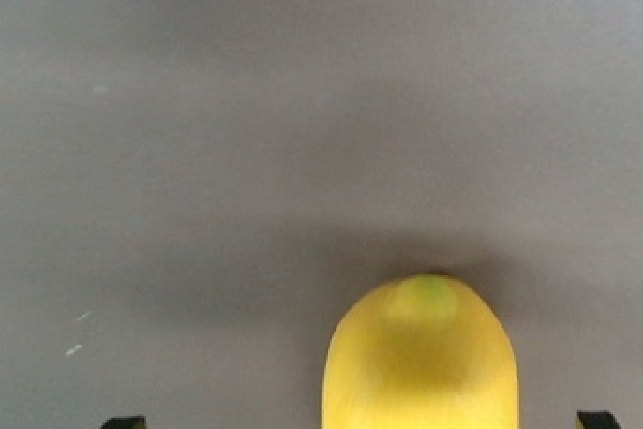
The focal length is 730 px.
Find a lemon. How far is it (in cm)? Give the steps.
Location: (422, 413)
Endpoints: (321, 416), (520, 416)
Span in pixels = 520 - 321 = 199 px
Physical span ≈ 5.5 cm
Depth = focal length * physical span / span in pixels = 730 * 5.5 / 199 = 20.2 cm
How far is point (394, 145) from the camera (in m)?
0.225
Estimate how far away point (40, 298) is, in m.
0.250
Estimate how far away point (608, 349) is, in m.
0.240
